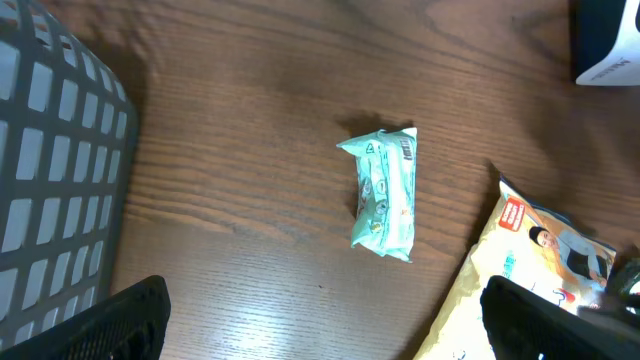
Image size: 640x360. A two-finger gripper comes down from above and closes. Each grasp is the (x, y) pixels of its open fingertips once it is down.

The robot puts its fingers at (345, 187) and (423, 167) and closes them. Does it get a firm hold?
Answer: Yes

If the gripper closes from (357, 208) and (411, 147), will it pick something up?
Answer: No

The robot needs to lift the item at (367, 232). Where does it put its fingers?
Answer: [[346, 186], [419, 193]]

